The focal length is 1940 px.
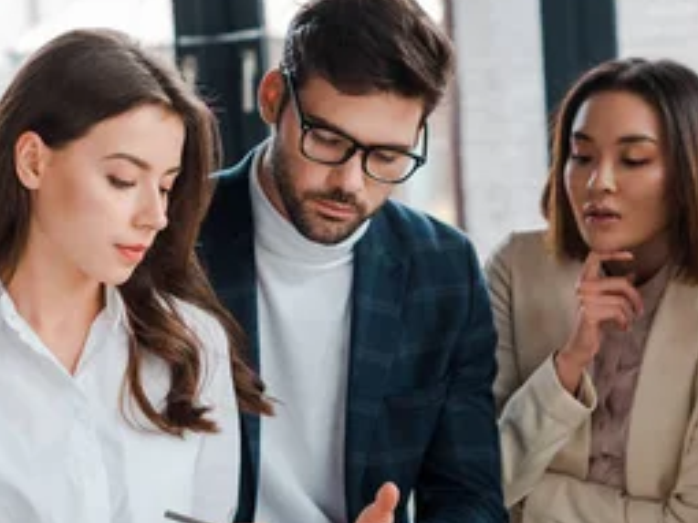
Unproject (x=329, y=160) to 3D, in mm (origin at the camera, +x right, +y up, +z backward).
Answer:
(-24, 127, -2439)

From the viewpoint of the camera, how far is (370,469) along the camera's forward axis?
8.27 ft

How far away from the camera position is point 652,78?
280 centimetres

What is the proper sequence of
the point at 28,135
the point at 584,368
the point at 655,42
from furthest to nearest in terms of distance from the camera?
the point at 655,42, the point at 584,368, the point at 28,135

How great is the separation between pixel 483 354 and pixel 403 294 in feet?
0.52

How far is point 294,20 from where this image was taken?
8.24 ft

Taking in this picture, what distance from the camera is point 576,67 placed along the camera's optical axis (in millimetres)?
4799

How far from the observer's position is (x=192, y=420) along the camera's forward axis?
2240 mm

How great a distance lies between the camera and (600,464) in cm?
281

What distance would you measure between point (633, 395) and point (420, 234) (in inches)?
17.1

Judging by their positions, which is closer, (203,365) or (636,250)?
(203,365)

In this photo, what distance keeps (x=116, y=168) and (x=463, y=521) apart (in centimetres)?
70

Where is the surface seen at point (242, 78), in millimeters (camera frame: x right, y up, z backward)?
(-265, 454, -4847)

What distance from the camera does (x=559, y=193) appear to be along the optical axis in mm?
2884

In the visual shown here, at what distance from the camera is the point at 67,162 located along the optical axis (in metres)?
2.21

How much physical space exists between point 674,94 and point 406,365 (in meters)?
0.59

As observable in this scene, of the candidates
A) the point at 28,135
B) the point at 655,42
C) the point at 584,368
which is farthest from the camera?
the point at 655,42

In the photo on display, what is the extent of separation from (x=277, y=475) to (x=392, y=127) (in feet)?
1.56

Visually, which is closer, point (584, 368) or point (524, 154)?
point (584, 368)

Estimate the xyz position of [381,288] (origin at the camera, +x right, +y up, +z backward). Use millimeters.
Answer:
(43, -36, -2535)

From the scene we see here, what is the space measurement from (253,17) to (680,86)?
7.23 feet

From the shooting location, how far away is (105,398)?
7.30 ft

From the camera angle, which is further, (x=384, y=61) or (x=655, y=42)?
(x=655, y=42)
